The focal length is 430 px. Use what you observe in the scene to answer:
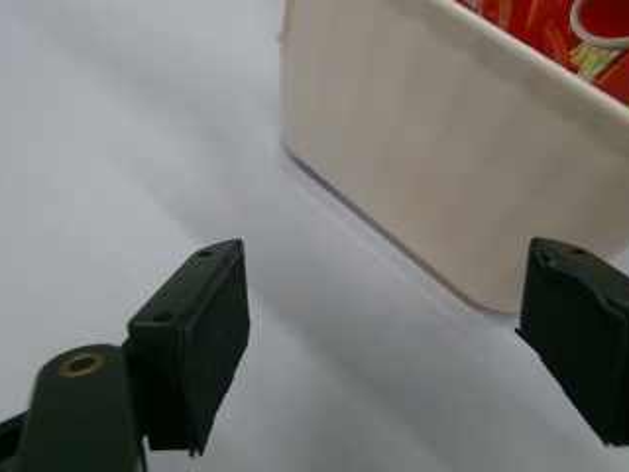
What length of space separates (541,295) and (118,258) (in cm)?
12.7

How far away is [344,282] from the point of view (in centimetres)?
15.6

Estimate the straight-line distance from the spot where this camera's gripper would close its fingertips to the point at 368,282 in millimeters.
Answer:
48

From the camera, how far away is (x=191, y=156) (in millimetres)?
178

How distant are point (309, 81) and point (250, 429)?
4.42 inches

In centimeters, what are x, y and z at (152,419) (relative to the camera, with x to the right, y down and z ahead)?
(-2.5, 2.9, 6.9)

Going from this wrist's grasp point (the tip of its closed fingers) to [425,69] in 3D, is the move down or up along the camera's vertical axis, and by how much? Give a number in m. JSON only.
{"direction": "up", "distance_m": 0.051}

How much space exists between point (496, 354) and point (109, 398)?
0.133 m

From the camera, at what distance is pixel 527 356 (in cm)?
15.2

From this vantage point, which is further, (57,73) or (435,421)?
(57,73)

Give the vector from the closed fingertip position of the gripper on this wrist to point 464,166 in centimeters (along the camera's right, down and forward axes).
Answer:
(2.6, -2.7, 1.1)

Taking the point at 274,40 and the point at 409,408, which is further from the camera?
the point at 274,40

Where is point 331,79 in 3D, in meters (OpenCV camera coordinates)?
(0.006, -0.051, 0.140)

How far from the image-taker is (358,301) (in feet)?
0.501

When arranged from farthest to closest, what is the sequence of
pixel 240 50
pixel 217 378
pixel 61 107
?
pixel 240 50 → pixel 61 107 → pixel 217 378

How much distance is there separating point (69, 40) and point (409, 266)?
0.185m

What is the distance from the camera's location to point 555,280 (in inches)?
3.10

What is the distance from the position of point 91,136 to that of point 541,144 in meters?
0.161

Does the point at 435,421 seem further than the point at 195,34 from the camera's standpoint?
No

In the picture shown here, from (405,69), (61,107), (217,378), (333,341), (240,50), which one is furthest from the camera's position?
(240,50)

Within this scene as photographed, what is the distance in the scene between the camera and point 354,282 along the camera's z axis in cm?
15.7

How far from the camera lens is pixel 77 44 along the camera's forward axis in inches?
8.01

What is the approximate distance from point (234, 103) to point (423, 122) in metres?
0.107

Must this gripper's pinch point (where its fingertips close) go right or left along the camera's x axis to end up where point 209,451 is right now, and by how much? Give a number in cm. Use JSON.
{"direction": "left", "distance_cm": 4.6}

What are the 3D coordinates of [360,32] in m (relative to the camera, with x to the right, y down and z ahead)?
(0.013, -0.058, 0.121)

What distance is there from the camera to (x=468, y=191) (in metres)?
0.126

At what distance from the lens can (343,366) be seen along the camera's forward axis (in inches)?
5.44
